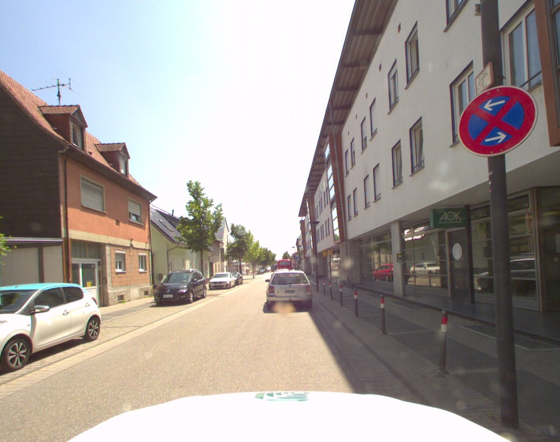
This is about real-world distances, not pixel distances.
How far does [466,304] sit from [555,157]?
4871 mm

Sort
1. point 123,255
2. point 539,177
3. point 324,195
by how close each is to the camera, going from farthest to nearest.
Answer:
point 324,195, point 123,255, point 539,177

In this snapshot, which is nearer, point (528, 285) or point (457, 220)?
point (528, 285)

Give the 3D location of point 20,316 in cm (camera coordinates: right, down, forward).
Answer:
(-473, 171, 589)

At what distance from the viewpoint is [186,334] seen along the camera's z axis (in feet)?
25.9

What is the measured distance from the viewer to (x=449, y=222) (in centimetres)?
978

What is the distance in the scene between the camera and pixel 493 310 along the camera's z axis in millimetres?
7821

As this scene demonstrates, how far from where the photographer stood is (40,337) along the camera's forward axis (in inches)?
242

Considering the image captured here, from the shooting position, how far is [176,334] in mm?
7958

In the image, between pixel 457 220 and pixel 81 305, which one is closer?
pixel 81 305

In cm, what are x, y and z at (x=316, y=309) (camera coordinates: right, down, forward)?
(129, 314, 1170)

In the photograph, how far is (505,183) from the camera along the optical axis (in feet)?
24.6

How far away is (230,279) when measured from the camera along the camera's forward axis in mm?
28766

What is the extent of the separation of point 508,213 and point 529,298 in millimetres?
2146

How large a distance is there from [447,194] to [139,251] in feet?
61.5

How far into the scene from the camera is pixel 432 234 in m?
16.5

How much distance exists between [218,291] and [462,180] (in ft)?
66.5

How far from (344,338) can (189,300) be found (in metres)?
11.5

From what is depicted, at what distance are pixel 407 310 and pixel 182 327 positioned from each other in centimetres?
655

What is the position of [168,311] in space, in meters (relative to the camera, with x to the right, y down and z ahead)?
(-4.59, 3.67, 13.32)

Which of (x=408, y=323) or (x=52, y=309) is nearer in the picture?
(x=52, y=309)

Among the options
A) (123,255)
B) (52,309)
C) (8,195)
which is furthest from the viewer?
(123,255)

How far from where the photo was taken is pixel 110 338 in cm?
806
